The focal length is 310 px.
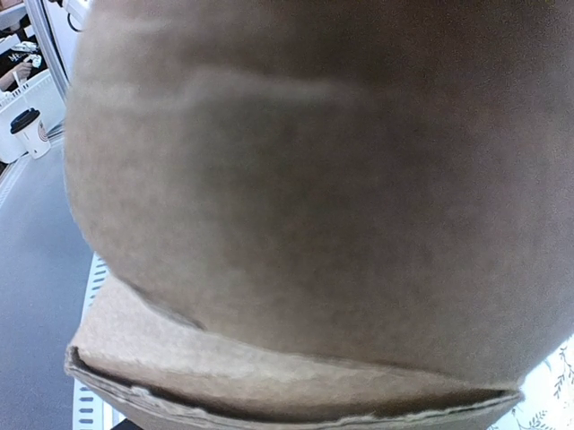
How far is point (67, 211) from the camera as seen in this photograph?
1.346 ft

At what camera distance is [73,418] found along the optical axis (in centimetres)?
19.5

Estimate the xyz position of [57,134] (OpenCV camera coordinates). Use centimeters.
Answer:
(-62.4, -21.3, 64.8)

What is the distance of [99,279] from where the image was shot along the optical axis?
31.0 centimetres

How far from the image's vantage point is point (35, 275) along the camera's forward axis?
0.326m

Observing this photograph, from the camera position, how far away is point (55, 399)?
207 millimetres

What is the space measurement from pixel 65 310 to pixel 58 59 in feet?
1.949

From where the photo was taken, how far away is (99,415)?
20.1cm

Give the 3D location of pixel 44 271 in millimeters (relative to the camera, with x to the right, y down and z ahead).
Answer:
(-341, 82, 328)

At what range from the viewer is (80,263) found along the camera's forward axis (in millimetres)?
331

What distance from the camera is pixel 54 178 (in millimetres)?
493

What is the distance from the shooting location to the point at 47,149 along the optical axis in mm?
591

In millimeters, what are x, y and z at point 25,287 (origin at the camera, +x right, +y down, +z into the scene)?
(-371, 104, 312)
